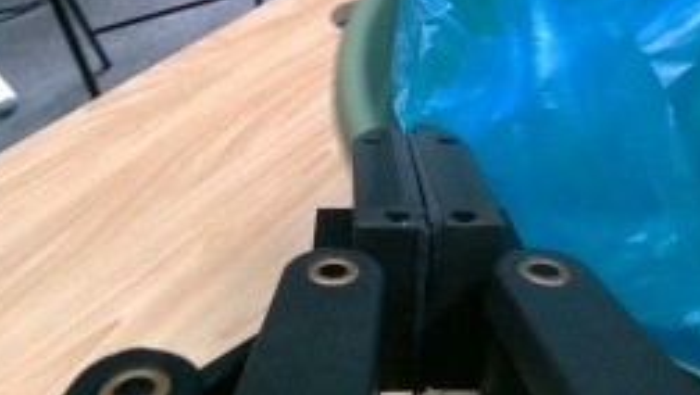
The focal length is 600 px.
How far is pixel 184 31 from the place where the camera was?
5.278ft

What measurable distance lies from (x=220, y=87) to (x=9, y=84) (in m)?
1.315

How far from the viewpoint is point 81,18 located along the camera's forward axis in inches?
51.61

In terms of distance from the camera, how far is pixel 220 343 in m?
0.336

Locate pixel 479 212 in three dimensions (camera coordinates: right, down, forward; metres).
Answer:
(0.018, 0.002, 0.082)

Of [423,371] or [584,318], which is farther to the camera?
[423,371]

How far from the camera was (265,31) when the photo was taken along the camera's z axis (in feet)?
1.737

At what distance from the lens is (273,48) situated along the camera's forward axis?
1.685 ft

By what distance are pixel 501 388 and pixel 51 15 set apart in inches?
77.72

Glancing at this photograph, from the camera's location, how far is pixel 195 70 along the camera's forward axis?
0.499m

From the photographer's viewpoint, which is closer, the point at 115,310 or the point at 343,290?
the point at 343,290

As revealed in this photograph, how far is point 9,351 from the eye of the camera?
0.341 m

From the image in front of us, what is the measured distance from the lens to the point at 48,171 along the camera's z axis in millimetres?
433

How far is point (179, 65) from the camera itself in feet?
1.662

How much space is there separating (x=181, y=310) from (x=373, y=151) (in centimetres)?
27.6

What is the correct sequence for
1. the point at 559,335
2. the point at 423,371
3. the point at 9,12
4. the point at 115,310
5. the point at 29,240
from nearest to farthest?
the point at 559,335, the point at 423,371, the point at 115,310, the point at 29,240, the point at 9,12

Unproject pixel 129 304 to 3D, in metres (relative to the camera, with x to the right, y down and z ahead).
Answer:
(-0.129, 0.062, 0.356)

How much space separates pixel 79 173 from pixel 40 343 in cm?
13.3

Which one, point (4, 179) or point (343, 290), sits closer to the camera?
point (343, 290)

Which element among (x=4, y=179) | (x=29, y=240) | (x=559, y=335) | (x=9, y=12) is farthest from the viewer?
(x=9, y=12)

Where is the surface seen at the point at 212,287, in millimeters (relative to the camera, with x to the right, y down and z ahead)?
(-81, 53, 359)

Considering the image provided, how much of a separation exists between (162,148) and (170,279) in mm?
118

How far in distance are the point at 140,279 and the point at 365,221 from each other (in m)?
0.316
